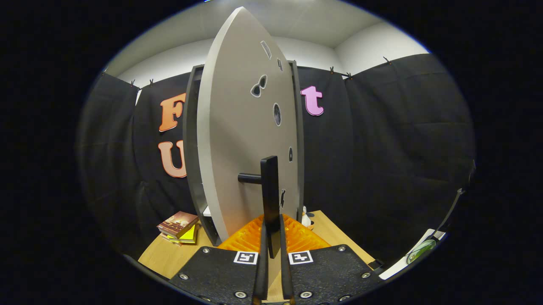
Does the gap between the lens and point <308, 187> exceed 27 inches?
Yes
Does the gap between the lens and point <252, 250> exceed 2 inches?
Yes
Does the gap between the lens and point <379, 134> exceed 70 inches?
No
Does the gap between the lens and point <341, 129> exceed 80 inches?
No
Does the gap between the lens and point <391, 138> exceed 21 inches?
Yes
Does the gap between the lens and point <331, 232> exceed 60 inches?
No
